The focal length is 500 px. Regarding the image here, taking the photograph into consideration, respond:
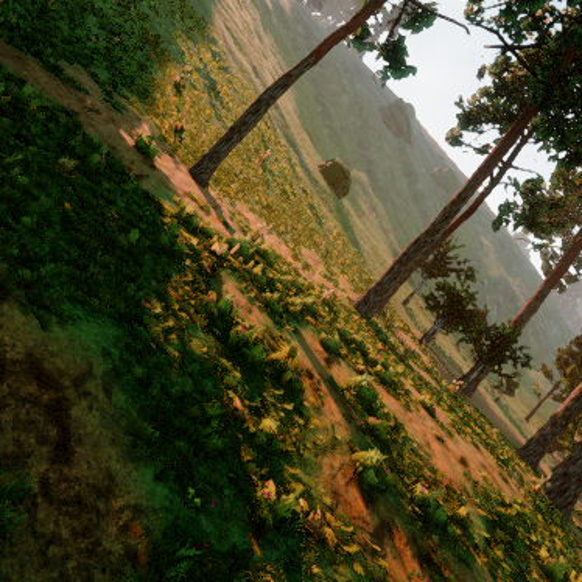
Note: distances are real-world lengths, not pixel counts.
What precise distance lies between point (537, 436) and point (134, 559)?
2622 cm

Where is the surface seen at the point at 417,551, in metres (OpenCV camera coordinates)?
(1.75, 3.51, 7.62)

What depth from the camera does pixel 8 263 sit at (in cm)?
504

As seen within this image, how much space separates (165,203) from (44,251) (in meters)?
5.17

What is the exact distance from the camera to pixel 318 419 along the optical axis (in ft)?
27.3

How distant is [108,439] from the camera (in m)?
4.79

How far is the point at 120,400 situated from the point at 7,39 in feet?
34.0

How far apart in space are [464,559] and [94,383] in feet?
21.1

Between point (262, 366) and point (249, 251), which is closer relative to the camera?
point (262, 366)

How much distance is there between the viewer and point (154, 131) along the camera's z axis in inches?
696

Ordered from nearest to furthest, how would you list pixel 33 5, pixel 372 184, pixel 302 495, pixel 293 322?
pixel 302 495 → pixel 293 322 → pixel 33 5 → pixel 372 184

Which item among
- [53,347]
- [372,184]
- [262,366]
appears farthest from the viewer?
[372,184]

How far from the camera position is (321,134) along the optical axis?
229 feet

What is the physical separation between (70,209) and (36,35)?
30.5 feet

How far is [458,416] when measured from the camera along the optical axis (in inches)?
707

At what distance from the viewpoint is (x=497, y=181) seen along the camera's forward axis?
2852cm

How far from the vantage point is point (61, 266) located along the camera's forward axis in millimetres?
5760

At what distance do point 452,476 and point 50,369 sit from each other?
8741 millimetres

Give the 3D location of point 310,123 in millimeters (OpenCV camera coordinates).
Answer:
(2742, -23700, 67235)

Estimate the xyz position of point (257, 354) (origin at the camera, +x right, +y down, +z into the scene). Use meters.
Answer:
(-0.51, 0.90, 7.84)

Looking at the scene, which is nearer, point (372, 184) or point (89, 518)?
point (89, 518)

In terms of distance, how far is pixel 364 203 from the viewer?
68590mm

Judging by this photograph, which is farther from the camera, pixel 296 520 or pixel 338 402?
pixel 338 402
